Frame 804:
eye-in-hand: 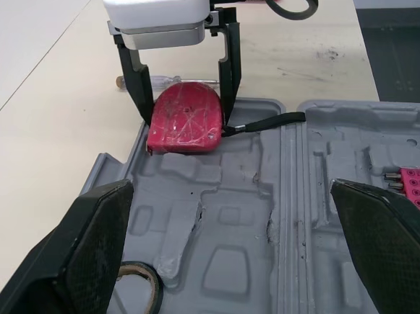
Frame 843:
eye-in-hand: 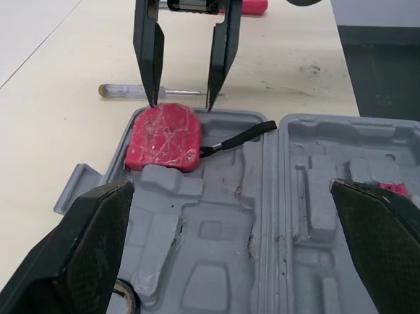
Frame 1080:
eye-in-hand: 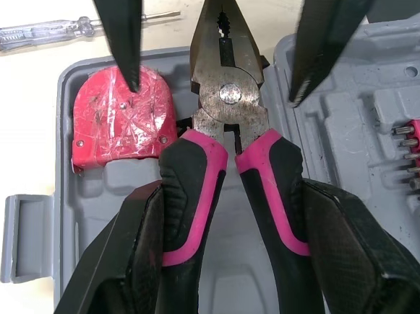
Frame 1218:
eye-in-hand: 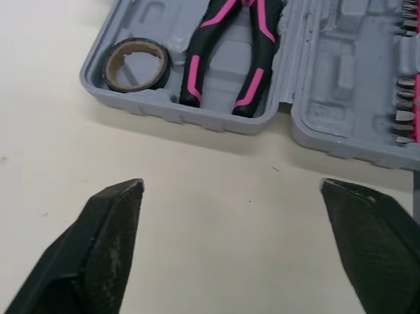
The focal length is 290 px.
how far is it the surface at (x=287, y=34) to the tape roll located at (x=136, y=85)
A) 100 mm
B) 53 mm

A

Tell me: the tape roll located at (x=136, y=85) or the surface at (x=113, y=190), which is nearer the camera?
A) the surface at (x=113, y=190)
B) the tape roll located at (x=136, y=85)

A

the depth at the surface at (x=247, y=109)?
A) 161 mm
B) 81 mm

A

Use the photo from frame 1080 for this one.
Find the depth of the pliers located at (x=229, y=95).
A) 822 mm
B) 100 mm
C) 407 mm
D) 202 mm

B

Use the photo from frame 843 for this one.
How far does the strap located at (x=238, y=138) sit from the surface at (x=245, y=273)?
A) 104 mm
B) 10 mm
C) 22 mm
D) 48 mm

A

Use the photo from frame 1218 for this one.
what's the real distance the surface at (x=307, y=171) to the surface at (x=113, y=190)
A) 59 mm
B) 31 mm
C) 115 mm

C

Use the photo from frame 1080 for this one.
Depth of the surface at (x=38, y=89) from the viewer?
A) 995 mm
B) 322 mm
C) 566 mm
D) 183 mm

D

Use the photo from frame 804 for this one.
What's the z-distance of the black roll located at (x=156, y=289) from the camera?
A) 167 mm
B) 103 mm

A

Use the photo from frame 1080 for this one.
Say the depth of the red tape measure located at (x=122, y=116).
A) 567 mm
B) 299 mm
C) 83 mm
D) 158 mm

D

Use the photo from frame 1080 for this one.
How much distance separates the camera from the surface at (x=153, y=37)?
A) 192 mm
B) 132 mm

A

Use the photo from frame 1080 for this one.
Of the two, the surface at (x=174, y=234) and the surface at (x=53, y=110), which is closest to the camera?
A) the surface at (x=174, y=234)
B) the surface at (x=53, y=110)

A

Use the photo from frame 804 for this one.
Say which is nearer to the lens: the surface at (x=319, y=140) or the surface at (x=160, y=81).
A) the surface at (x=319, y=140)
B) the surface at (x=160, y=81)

A

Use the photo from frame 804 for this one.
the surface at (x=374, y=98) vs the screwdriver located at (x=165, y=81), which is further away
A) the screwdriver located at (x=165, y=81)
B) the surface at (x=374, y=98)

A

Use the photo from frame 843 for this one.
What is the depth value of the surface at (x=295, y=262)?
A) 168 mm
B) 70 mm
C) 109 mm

A

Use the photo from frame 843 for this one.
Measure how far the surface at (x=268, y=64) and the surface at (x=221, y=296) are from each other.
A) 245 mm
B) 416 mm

A

